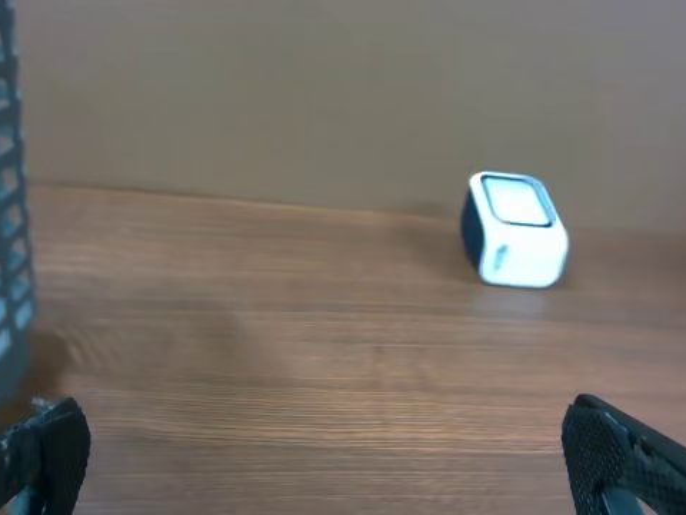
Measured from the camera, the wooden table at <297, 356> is 0.369 metres away.
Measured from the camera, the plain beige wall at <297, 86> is 0.560 metres away.
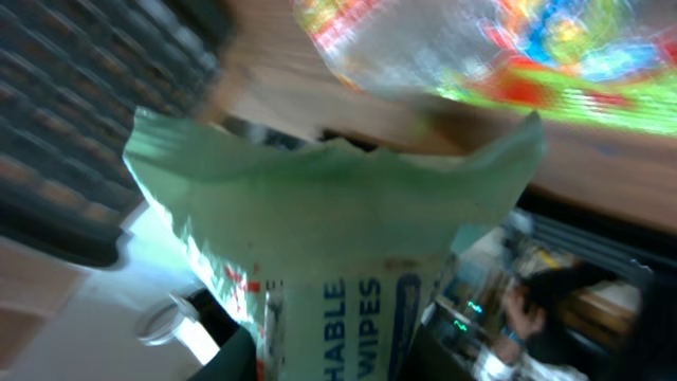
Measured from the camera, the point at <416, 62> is 0.155 metres away.
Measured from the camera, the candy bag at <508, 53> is 0.136 metres away.
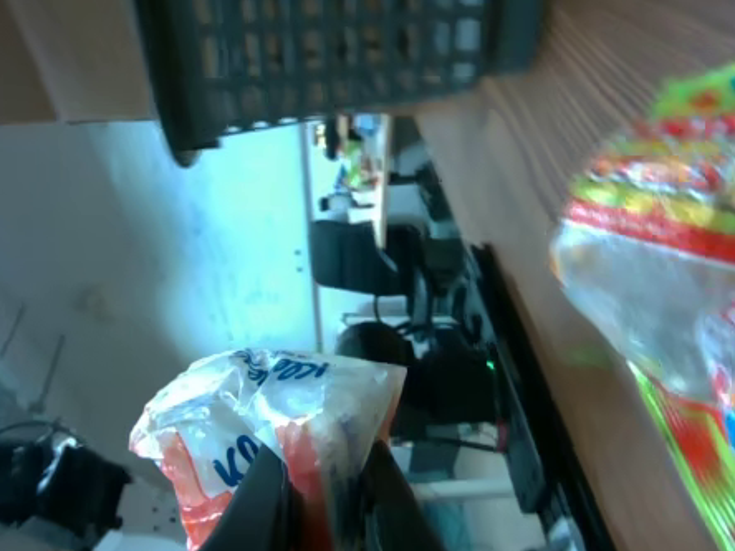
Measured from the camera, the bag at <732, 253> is 0.159 metres away.
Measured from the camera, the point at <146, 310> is 3.289 metres away.
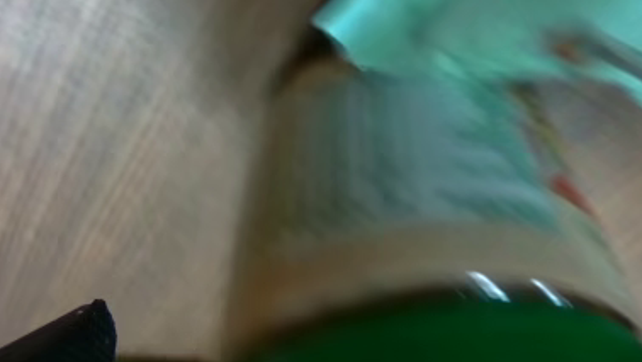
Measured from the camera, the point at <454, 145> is 0.084 metres away.
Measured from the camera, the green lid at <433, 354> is 0.064 metres away.
